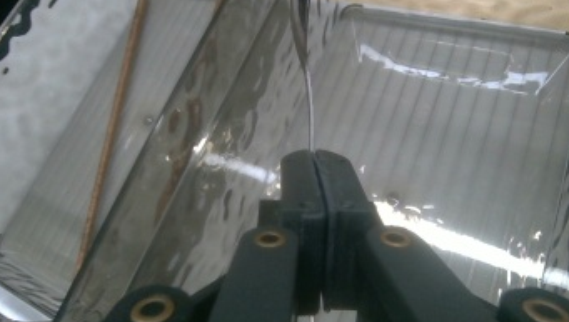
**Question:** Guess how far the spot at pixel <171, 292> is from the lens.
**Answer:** ~59 millimetres

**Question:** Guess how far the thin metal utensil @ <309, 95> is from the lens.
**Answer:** ~234 millimetres

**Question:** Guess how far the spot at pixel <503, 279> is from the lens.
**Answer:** ~175 millimetres

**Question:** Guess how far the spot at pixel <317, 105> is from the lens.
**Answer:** ~233 millimetres

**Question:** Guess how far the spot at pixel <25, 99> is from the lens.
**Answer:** ~251 millimetres

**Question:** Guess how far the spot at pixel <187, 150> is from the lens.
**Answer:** ~183 millimetres

